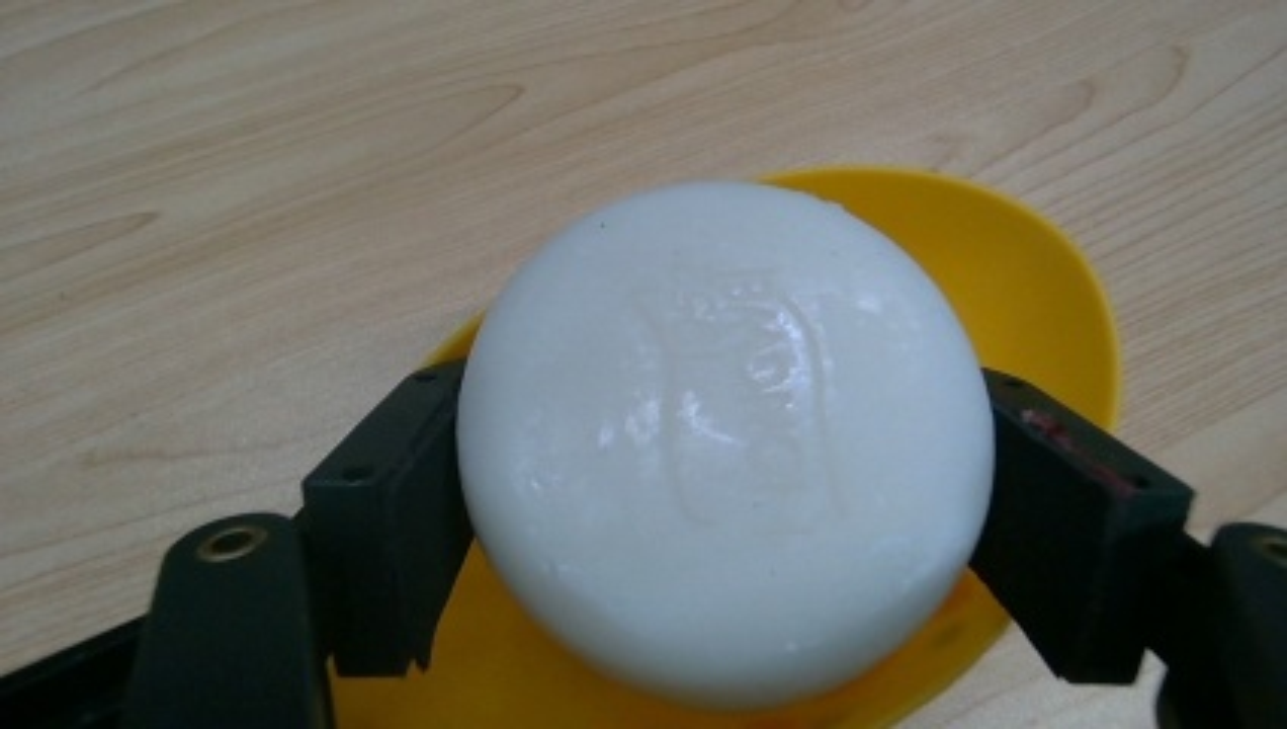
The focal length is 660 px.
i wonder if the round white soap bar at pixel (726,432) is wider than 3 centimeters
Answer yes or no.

Yes

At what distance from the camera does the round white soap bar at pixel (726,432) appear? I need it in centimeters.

The round white soap bar at pixel (726,432) sits about 7.0 centimeters away.

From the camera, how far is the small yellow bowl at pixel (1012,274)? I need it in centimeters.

The small yellow bowl at pixel (1012,274) sits about 10.9 centimeters away.

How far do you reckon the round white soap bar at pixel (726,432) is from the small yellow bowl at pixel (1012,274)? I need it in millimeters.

Close to 69 millimeters.

